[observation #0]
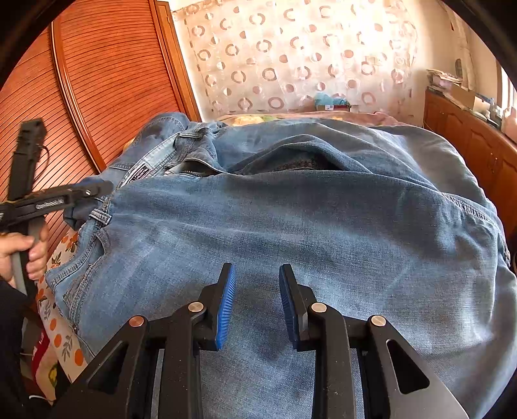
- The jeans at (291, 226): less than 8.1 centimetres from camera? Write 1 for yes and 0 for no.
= 0
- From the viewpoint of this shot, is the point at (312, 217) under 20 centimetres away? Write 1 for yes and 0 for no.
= 1
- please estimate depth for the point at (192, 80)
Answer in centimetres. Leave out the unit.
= 170.0
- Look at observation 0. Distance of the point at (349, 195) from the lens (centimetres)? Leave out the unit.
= 14.9
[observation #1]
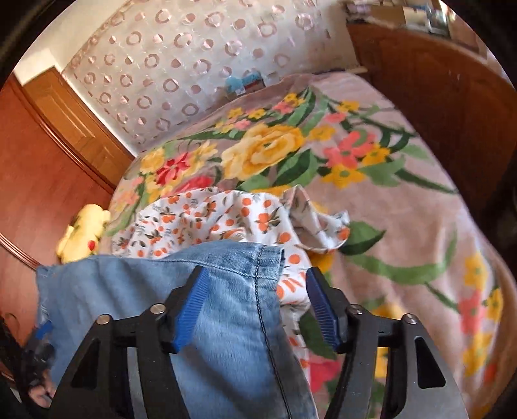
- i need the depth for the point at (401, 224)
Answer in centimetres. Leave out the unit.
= 28.8
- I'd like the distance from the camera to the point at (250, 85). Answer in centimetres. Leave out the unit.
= 124.5
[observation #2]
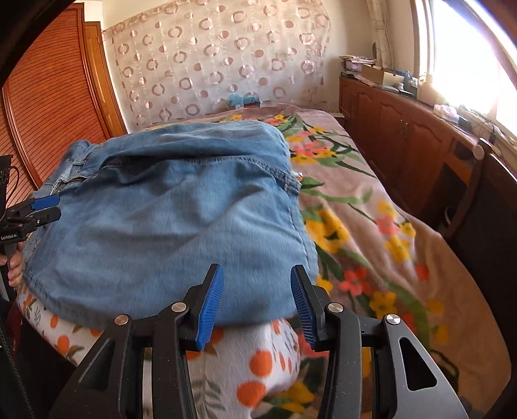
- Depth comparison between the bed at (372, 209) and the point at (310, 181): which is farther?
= point at (310, 181)
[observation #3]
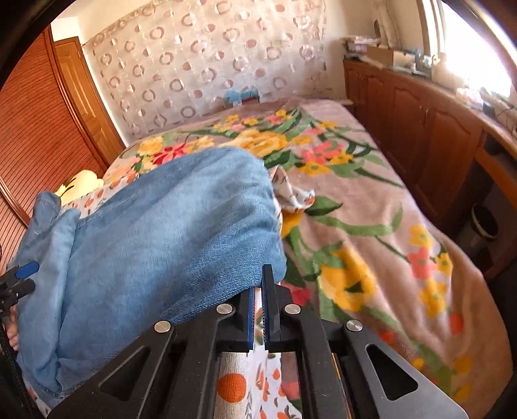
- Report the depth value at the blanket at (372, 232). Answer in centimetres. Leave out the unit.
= 39.6
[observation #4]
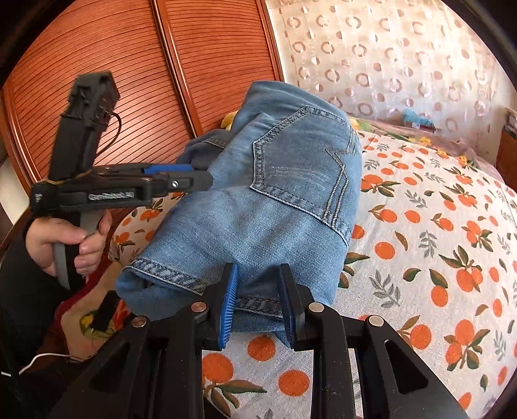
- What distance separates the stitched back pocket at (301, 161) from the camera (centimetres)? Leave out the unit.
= 17.3
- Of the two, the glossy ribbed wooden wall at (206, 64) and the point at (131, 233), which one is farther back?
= glossy ribbed wooden wall at (206, 64)
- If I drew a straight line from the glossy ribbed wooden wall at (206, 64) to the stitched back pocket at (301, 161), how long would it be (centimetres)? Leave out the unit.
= 82.7
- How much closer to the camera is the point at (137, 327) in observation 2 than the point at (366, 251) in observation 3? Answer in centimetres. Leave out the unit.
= 30.9
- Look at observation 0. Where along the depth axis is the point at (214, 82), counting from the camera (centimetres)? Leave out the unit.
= 168.9
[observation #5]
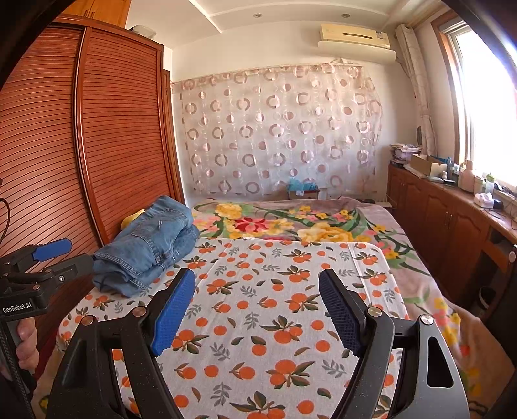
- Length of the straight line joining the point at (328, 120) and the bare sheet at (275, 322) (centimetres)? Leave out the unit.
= 192.8
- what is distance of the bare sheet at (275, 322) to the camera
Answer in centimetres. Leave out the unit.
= 21.6
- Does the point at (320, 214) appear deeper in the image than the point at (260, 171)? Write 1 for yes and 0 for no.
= 0
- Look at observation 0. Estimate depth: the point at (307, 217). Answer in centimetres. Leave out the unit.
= 15.6
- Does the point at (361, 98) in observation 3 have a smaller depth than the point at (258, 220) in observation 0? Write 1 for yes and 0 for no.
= 0
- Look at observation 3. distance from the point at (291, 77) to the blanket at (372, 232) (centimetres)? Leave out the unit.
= 163.7
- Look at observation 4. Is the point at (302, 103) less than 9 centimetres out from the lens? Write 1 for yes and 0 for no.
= 0
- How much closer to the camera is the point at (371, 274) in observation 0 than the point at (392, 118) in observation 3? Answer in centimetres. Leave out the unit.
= 82.3
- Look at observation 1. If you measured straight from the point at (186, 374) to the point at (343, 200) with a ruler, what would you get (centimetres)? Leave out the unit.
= 37.8
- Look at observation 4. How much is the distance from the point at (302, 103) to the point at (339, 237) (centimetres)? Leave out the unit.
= 15.9
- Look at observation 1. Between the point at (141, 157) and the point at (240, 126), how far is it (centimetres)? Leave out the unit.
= 70.6
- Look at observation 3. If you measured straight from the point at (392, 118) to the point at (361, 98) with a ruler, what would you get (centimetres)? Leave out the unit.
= 45.4
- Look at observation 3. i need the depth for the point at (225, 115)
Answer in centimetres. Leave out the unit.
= 107.7
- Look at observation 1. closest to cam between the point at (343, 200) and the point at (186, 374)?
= point at (186, 374)
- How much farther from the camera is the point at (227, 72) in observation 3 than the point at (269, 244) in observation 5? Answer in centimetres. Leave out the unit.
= 101.8
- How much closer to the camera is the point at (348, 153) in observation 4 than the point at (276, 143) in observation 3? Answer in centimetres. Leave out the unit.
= 57.1
